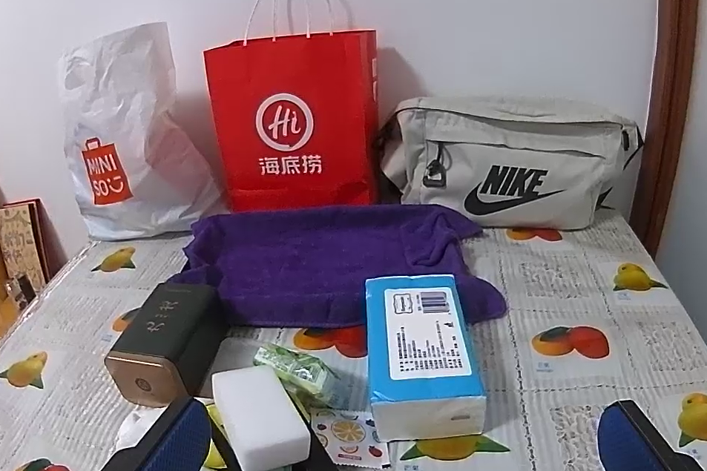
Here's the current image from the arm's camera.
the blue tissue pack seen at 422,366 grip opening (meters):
0.086
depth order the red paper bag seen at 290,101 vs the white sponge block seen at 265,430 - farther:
red paper bag
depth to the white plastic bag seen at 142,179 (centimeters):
56.5
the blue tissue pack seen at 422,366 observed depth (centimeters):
35.6
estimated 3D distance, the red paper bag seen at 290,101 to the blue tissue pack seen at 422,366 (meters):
0.419
